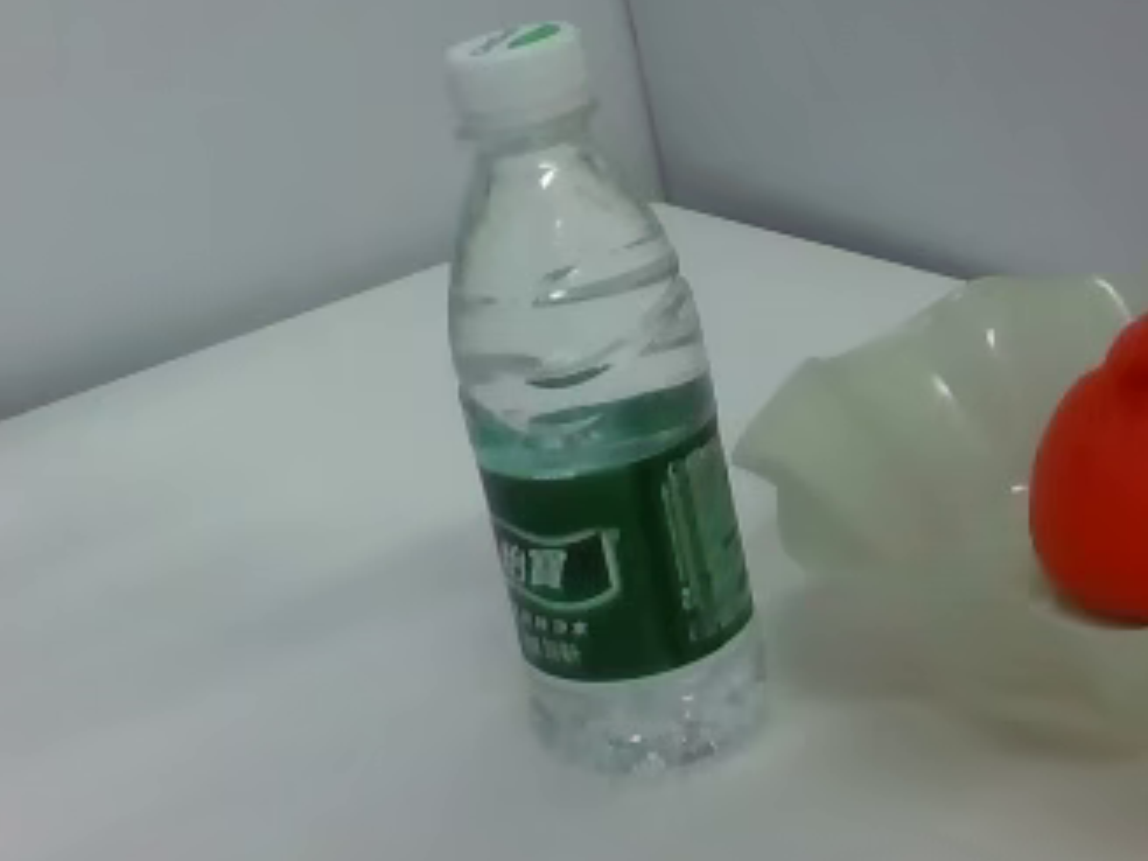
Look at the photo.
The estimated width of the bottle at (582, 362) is 5.6 cm.
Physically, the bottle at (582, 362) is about 18.1 cm in length.
